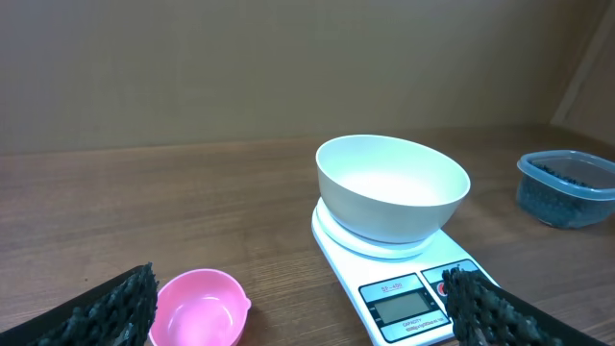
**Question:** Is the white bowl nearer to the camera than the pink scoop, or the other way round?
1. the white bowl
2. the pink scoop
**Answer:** 2. the pink scoop

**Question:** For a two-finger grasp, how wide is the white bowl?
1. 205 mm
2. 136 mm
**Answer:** 2. 136 mm

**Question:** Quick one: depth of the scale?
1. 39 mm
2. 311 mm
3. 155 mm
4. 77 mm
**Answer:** 2. 311 mm

